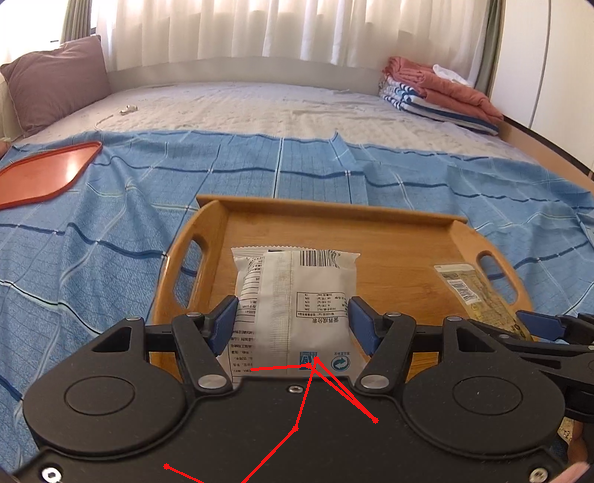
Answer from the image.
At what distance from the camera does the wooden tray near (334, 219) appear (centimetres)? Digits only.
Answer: 33.7
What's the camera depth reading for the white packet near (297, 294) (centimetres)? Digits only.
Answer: 15.0
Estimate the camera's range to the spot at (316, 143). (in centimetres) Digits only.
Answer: 57.2
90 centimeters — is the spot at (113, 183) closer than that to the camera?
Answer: yes
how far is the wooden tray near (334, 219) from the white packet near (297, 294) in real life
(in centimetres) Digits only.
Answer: 19.9
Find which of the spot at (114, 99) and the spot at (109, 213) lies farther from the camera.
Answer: spot at (114, 99)
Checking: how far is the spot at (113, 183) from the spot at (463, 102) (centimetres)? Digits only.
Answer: 132.0
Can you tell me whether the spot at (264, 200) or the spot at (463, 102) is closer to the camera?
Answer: spot at (264, 200)
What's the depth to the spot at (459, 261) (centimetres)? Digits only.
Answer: 30.2
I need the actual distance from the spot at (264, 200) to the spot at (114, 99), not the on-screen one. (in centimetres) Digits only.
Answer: 118.9
